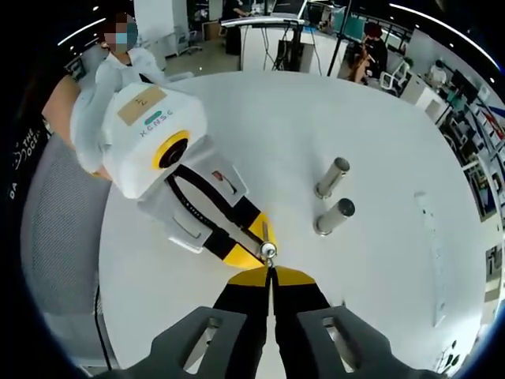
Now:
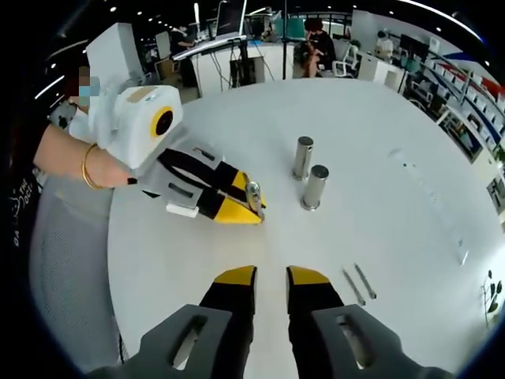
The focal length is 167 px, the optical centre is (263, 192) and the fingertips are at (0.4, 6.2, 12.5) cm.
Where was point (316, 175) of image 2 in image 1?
[341, 211]
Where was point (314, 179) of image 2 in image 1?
[337, 212]
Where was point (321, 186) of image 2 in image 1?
[341, 220]
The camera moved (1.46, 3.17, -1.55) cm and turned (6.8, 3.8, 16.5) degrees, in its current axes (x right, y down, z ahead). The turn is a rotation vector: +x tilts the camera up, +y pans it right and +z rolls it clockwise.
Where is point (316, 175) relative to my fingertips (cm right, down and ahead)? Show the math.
Same point in image 1: (341, 211)
Lens distortion: small
Without the rotation = (341, 211) rotated by (-6.8, -3.8, -16.5) degrees = (334, 209)
Parallax in y = 209 − 175 = 34 px
Pixels from centre = 209 − 192 = 17 px
Depth = (focal length × move down − pixels from centre × move ahead) ÷ parallax = (167 × 3.17 − 17 × (-1.55)) ÷ 34 = (529.39 − (-26.35)) ÷ 34 = 555.74 ÷ 34 = 16.3 cm
Right of the camera = (x − centre x) × depth ÷ focal length = (316 − 263) × 16.3 ÷ 167 = 5.2 cm
Down from the camera = (y − centre y) × depth ÷ focal length = (175 − 192) × 16.3 ÷ 167 = -1.7 cm
From the fingertips = (right, down, depth) − fingertips = (5.2, -1.7, 16.3) − (0.4, 6.2, 12.5) = (4.8, -7.9, 3.8) cm
Would closing now pinch that exact spot? no
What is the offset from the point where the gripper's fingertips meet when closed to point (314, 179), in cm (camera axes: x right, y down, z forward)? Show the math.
Same point in image 1: (337, 212)
Lens distortion: small
Without the rotation = (337, 212) rotated by (-6.8, -3.8, -16.5) degrees = (331, 211)
Parallax in y = 211 − 179 = 32 px
Pixels from centre = 211 − 192 = 19 px
Depth = (focal length × move down − pixels from centre × move ahead) ÷ parallax = (167 × 3.17 − 19 × (-1.55)) ÷ 32 = (529.39 − (-29.45)) ÷ 32 = 558.84 ÷ 32 = 17.5 cm
Right of the camera ≈ 5.5 cm
Down from the camera ≈ -1.4 cm
From the fingertips = (right, down, depth) − fingertips = (5.5, -1.4, 17.5) − (0.4, 6.2, 12.5) = (5.1, -7.6, 5.0) cm
Would closing now pinch that exact spot? no
